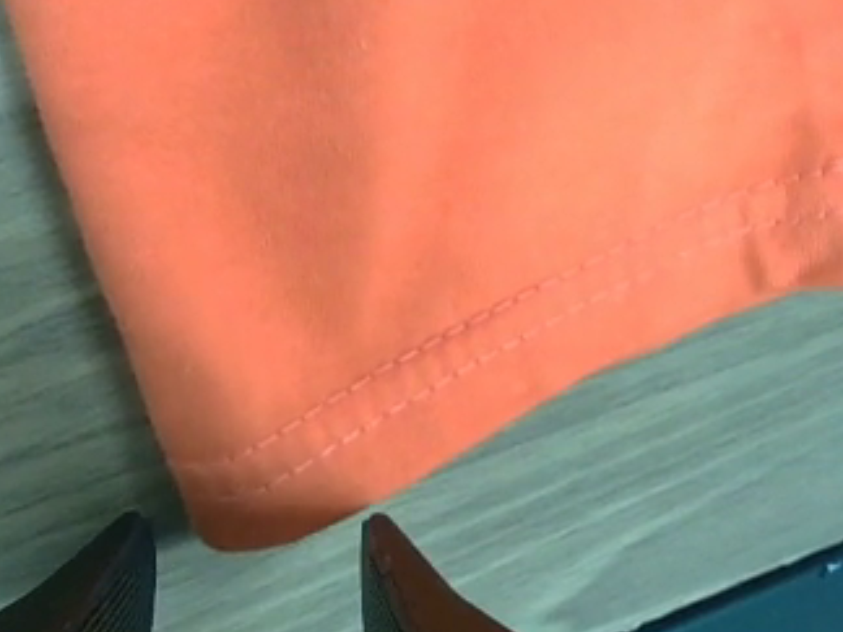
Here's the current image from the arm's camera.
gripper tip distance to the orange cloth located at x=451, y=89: 7 cm.
